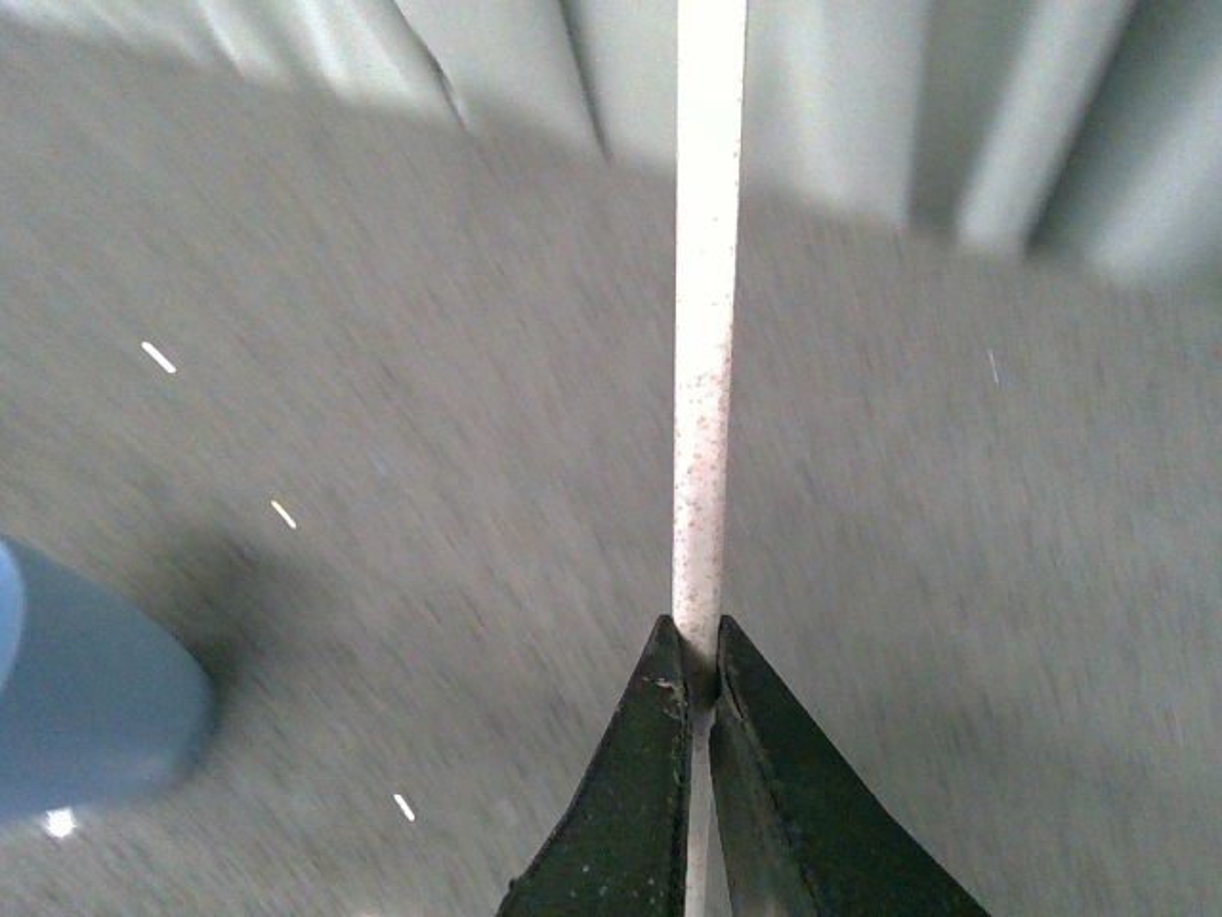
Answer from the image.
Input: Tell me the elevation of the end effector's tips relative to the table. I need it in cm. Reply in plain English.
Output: The tool tip's height over the table is 15.6 centimetres.
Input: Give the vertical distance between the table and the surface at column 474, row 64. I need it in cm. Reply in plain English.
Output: The surface at column 474, row 64 is 4.3 centimetres above the table.
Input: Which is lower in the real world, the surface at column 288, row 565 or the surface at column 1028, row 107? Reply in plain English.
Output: Of the surface at column 288, row 565 and the surface at column 1028, row 107, the surface at column 288, row 565 is lower.
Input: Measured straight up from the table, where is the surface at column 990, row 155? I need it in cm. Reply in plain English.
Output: The surface at column 990, row 155 is 2.3 centimetres above the table.
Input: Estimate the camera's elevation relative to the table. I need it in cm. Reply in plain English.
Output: The camera is 25.6 centimetres above the table.
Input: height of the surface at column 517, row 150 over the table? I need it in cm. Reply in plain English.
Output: The surface at column 517, row 150 is 0.0 centimetres above the table.
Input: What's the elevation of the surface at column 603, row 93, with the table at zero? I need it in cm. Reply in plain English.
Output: The surface at column 603, row 93 is 2.1 centimetres above the table.
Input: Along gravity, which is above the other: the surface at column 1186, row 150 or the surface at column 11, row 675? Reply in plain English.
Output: Of the surface at column 1186, row 150 and the surface at column 11, row 675, the surface at column 11, row 675 is higher.
